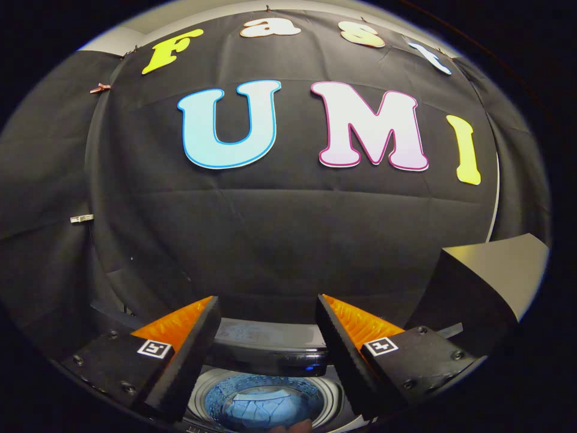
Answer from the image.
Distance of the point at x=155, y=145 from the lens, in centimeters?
roughly 39.4 centimeters
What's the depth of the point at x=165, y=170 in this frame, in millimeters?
roughly 406 millimeters
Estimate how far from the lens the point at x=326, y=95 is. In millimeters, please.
roughly 373 millimeters
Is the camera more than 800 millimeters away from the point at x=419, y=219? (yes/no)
no
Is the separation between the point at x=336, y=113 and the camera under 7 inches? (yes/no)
no
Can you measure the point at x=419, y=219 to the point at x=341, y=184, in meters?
roughly 0.230 meters
